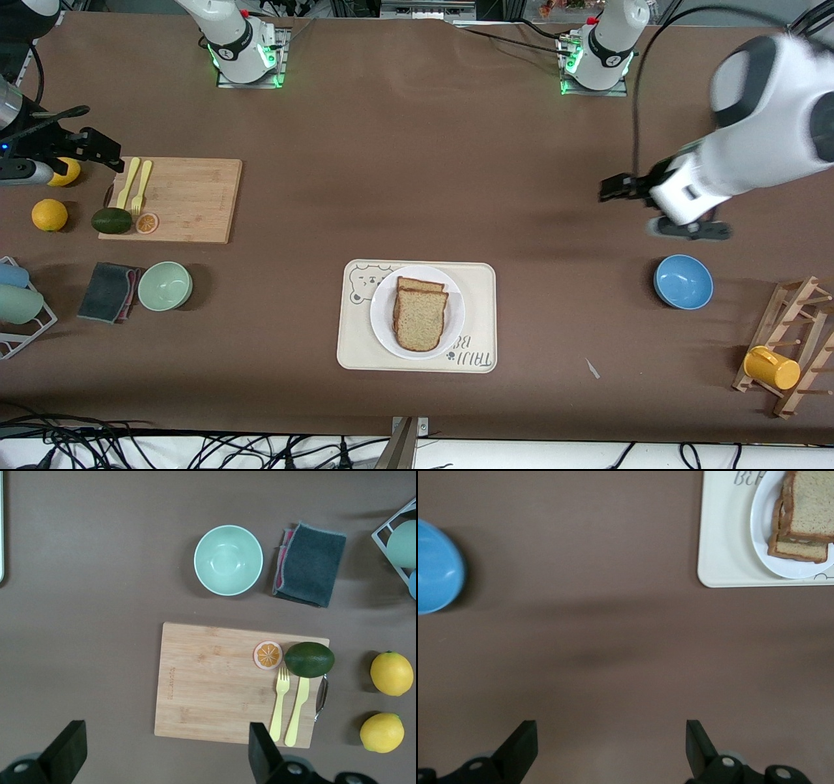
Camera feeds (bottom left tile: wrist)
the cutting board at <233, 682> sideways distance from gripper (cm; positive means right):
10.5
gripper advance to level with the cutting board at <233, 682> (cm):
38.2
